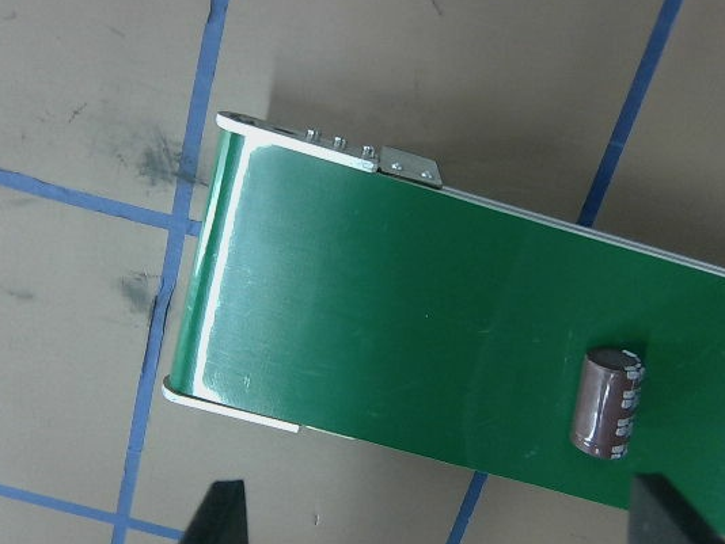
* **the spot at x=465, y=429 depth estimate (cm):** 35.2
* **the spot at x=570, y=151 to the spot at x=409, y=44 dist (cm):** 11.4
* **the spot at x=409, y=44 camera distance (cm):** 35.4
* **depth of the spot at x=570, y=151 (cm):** 36.8
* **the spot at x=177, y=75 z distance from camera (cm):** 36.7
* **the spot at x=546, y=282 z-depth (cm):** 32.3
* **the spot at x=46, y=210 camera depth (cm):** 39.9
